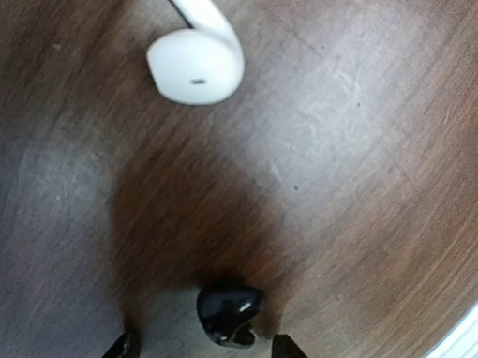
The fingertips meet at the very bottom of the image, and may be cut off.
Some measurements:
Where does the black earbud sit relative to the end effector, in its frame, along all three axes? (in centimeters) Answer in a sentence.
Answer: Measured from the fingertips in the gripper frame, the black earbud lies 0.5 centimeters right, 2.5 centimeters up and 0.4 centimeters back.
